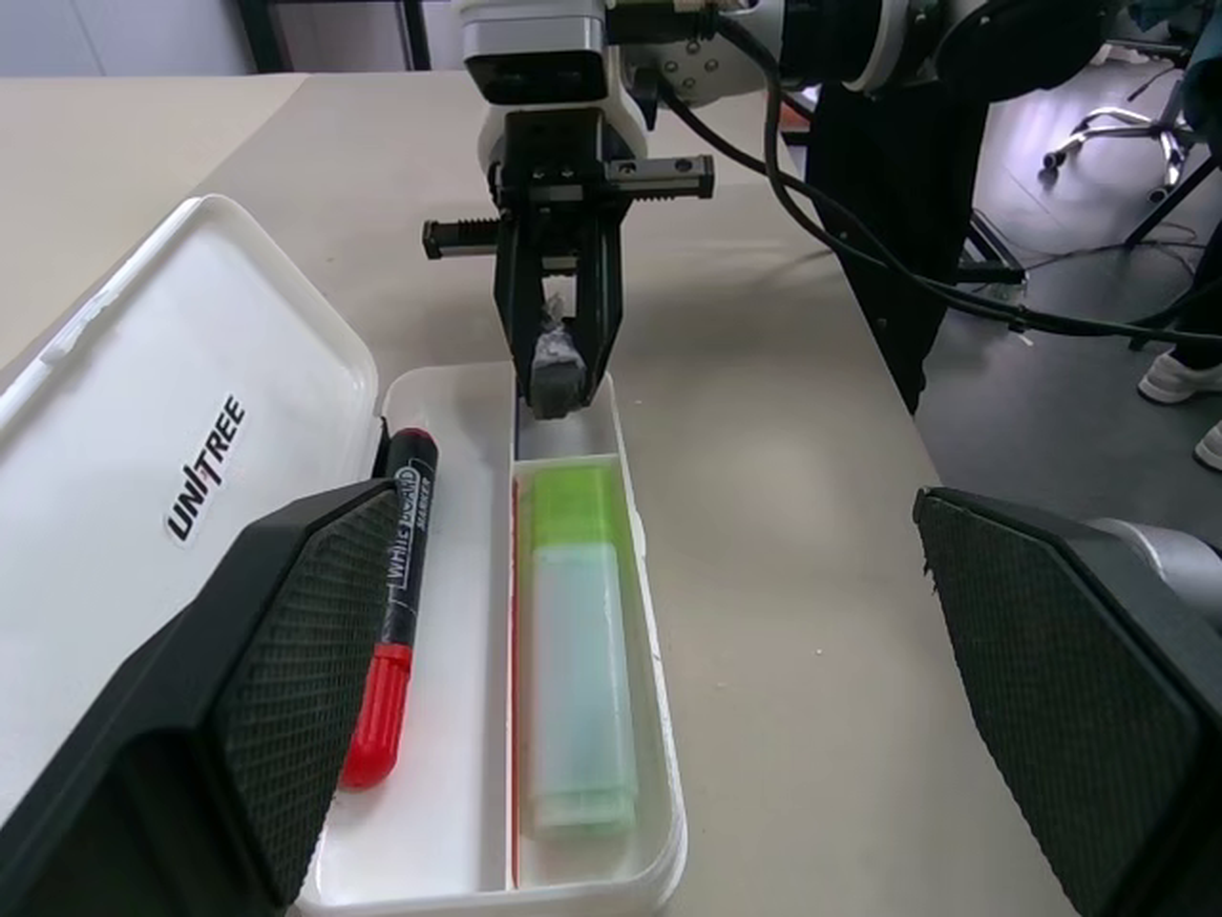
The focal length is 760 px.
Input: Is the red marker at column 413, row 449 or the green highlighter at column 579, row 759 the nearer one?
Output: green highlighter
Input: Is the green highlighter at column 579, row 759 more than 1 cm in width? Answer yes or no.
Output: yes
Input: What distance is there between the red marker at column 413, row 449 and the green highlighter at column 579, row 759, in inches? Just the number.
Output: 4.9
